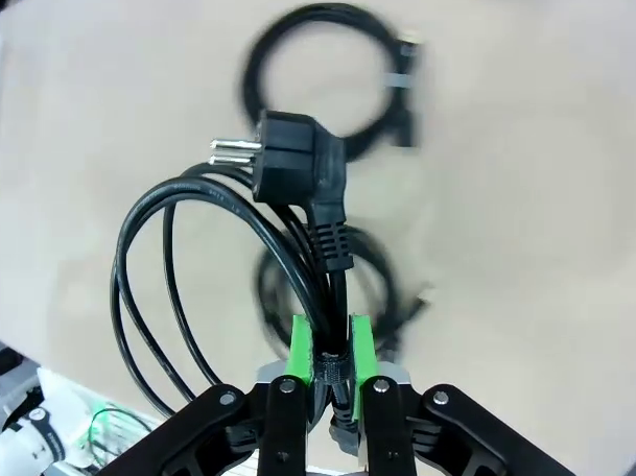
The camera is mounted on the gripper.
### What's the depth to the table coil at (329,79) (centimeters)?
31.0 cm

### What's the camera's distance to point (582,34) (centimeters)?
24.8 cm

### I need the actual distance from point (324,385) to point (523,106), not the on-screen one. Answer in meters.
0.277 m

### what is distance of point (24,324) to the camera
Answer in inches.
18.6 in

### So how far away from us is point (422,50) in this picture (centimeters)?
28.7 cm

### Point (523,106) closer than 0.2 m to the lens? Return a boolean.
false

